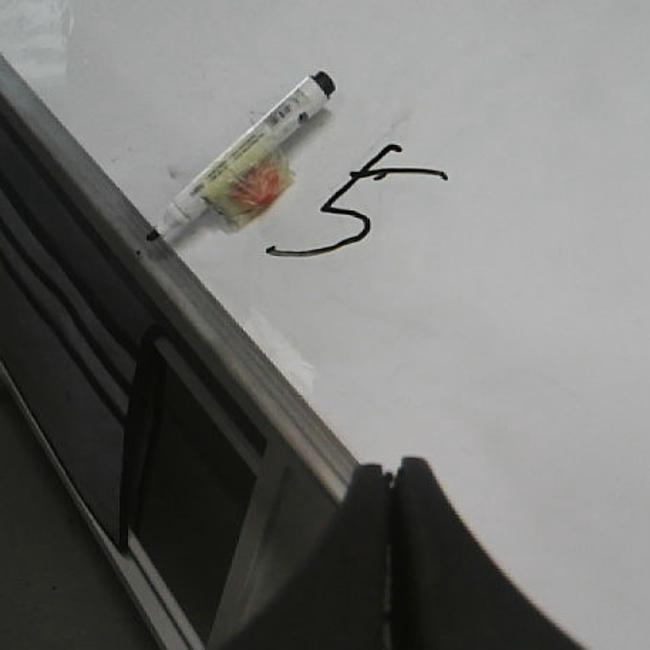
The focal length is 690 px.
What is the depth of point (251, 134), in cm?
38.1
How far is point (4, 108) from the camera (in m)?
0.498
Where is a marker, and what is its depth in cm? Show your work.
Location: (306, 98)
Endpoints: (148, 239), (330, 78)
Apparent size = √((330 − 148)² + (239 − 78)²) = 243 px
Physical size ≈ 14.0 cm
Depth = focal length × physical size ÷ apparent size = 690 × 14.0 ÷ 243 = 39.8 cm
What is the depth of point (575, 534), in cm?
28.0
